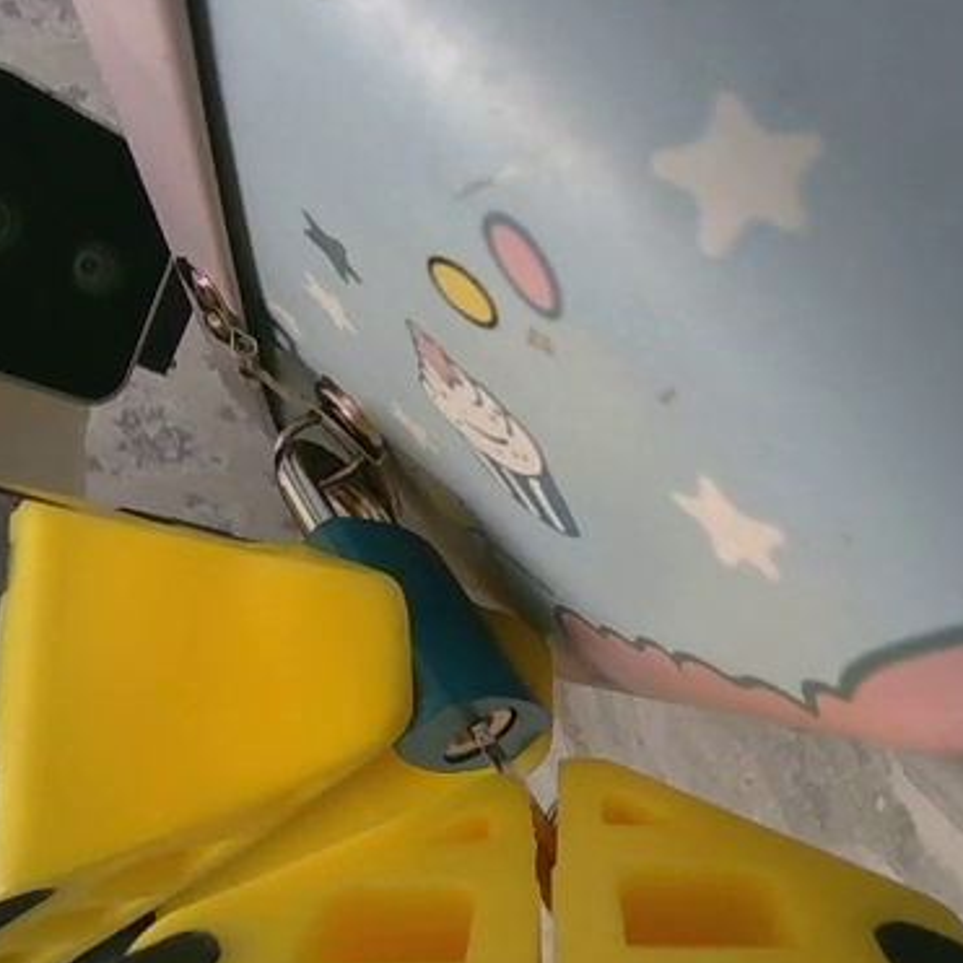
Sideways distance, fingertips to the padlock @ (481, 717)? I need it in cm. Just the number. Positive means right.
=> -0.6
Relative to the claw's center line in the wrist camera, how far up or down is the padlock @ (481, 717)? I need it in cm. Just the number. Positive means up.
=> 0.5
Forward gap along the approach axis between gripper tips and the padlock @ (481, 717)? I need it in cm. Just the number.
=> 0.8
